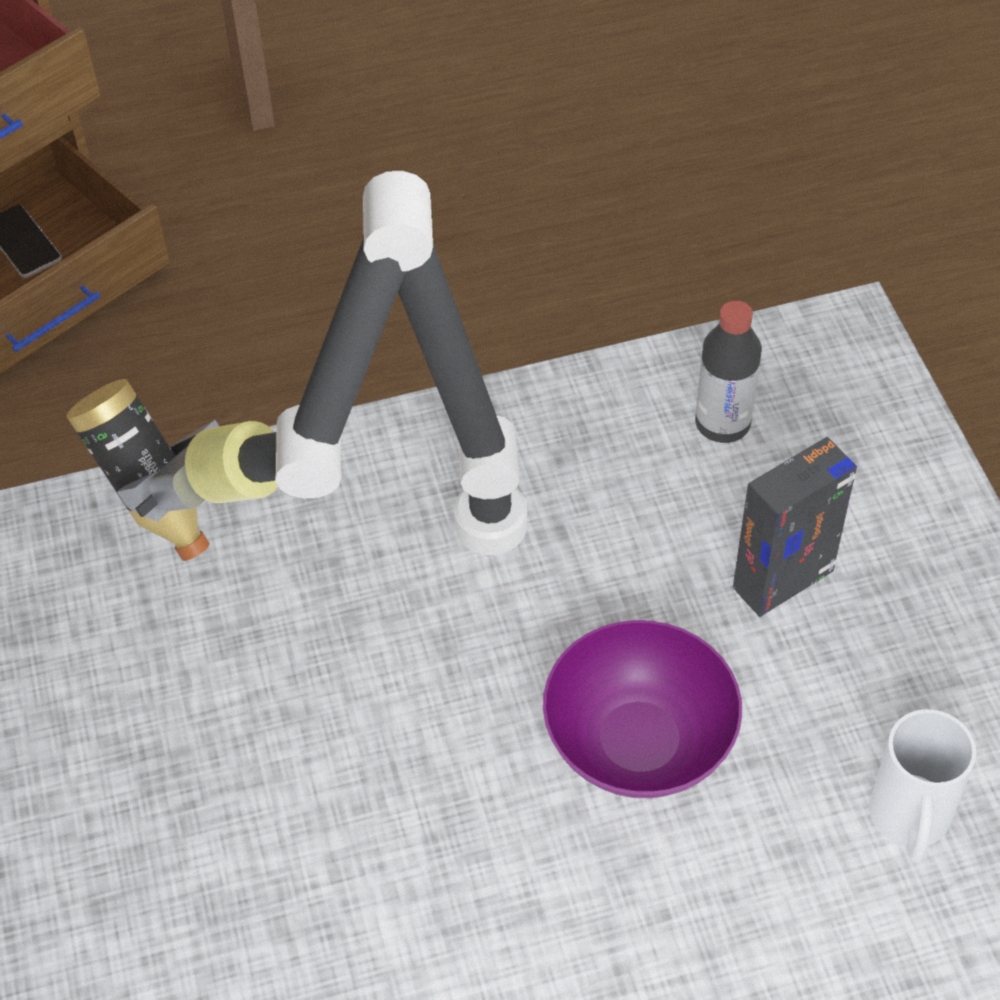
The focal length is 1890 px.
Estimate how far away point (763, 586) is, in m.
1.706
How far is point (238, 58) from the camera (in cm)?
326.9
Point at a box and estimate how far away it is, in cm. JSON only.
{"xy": [793, 525], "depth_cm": 164.7}
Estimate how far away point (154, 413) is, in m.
2.980
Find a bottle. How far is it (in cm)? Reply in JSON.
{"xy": [728, 376], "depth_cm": 178.3}
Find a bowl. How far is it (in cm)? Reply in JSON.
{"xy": [642, 708], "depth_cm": 169.0}
